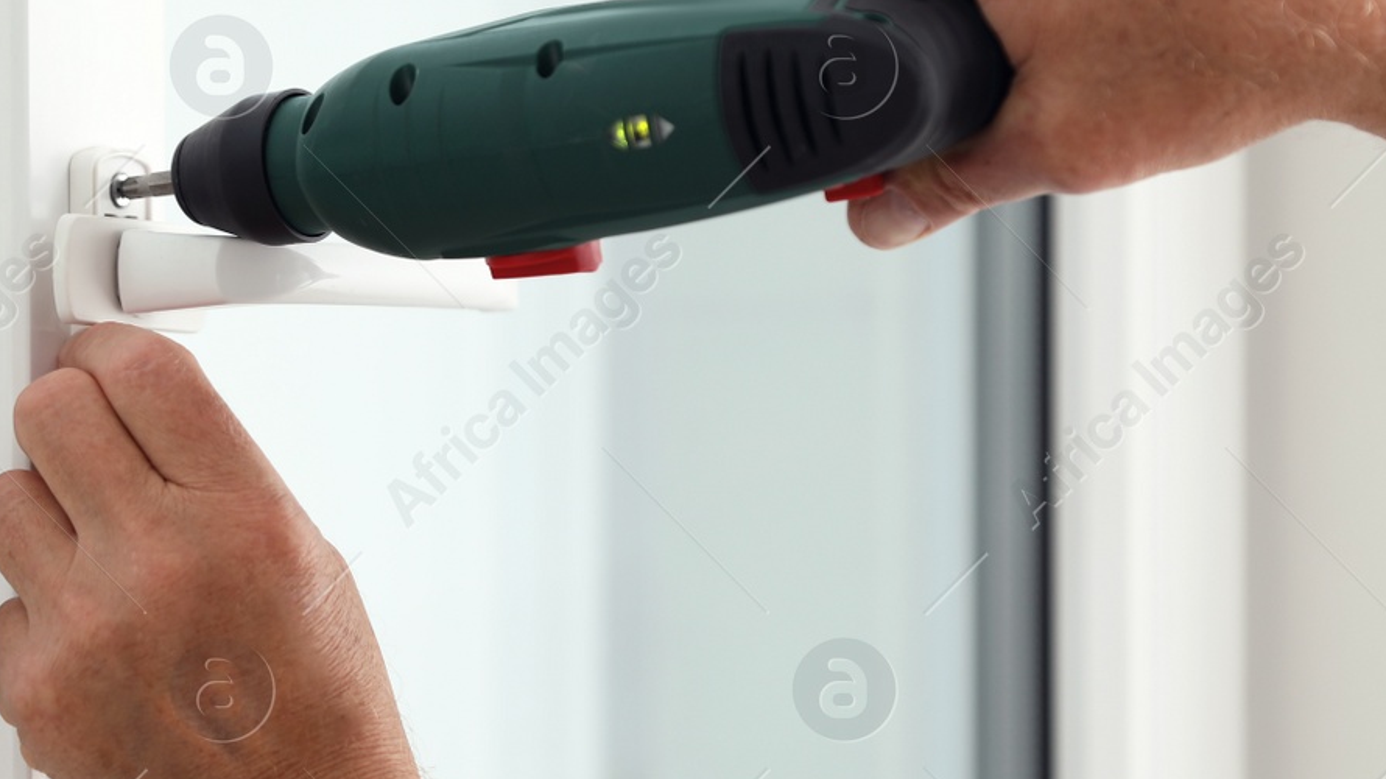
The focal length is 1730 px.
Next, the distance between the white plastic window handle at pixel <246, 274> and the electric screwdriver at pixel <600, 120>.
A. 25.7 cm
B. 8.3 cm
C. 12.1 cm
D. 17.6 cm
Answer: C
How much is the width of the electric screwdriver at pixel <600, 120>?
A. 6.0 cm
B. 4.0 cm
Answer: A
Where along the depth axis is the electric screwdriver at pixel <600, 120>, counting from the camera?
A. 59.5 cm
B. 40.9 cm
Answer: B
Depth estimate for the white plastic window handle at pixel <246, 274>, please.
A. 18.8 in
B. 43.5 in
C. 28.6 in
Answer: A
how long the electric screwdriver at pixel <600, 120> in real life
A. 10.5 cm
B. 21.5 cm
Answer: B
